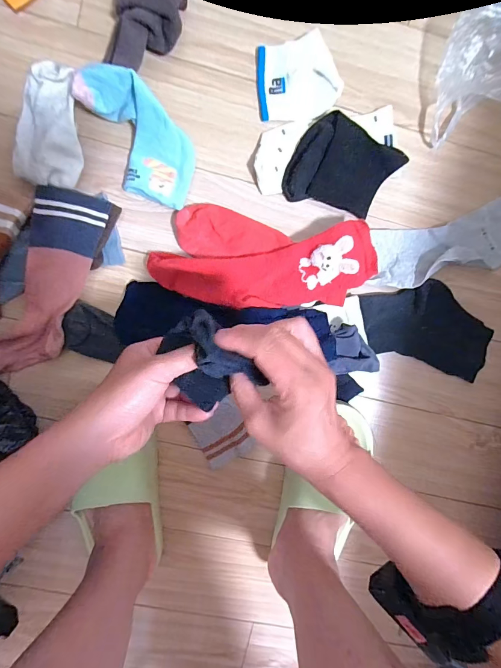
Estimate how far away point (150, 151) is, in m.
0.369
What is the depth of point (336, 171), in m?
0.422
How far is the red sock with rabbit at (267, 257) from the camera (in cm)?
43.4
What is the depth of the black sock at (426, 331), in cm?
47.5
